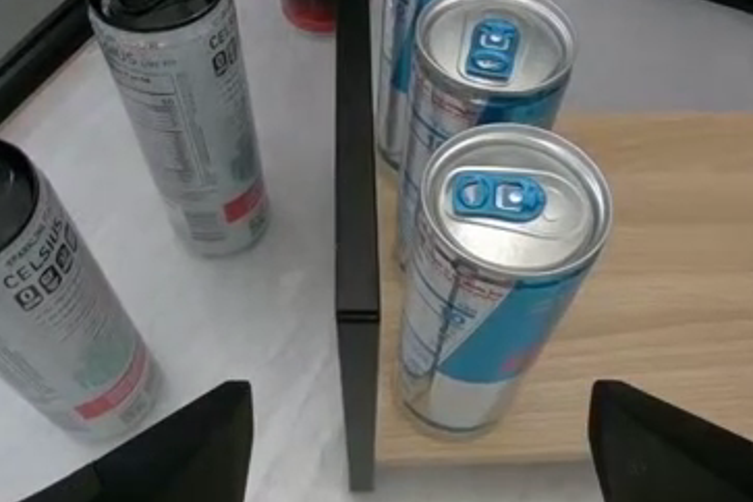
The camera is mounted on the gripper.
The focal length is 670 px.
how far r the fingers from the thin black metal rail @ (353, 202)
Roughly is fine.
roughly 8 cm
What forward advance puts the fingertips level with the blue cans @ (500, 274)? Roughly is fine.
That'd be 7 cm.
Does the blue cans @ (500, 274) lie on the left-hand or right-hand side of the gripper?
Right, that's it.
